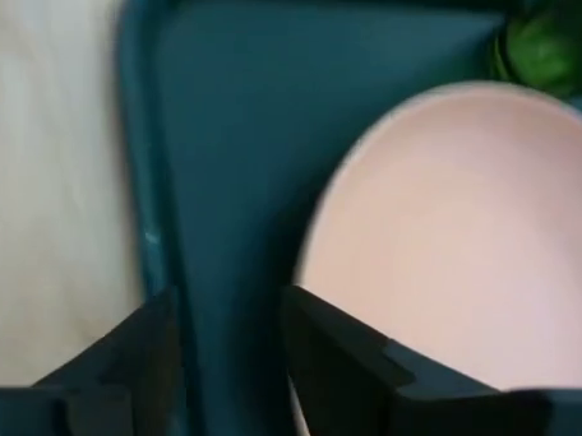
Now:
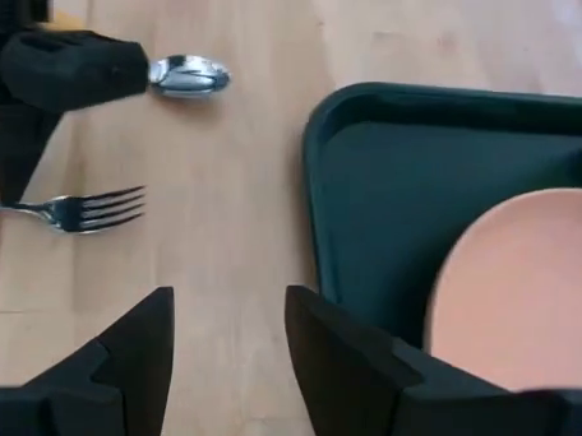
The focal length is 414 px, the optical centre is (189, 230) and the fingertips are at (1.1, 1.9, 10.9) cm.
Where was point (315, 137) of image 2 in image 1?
[136, 22]
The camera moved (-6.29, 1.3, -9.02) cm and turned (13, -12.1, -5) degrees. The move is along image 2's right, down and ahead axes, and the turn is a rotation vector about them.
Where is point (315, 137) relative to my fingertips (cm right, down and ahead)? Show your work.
Same point in image 1: (136, 22)
Lens distortion: small
With the camera's turn undone = (136, 22) rotated by (-13, 12.1, 5) degrees = (238, 130)
Parallax in x = 238 − 315 = -77 px
Pixels from centre = 238 − 189 = 49 px
Depth = (focal length × move right − pixels from centre × move ahead) / parallax = (414 × (-6.29) − 49 × (-9.02)) / (-77) = (-2604.06 − (-441.98)) / (-77) = -2162.08 / (-77) = 28.1 cm
Right of the camera = (x − centre x) × depth / focal length = (315 − 189) × 28.1 / 414 = 8.6 cm
Down from the camera = (y − centre y) × depth / focal length = (137 − 230) × 28.1 / 414 = -6.3 cm
Offset = (right, down, depth) − fingertips = (8.6, -6.3, 28.1) − (1.1, 1.9, 10.9) = (7.5, -8.2, 17.2) cm
Is that point where the fingertips would close? no
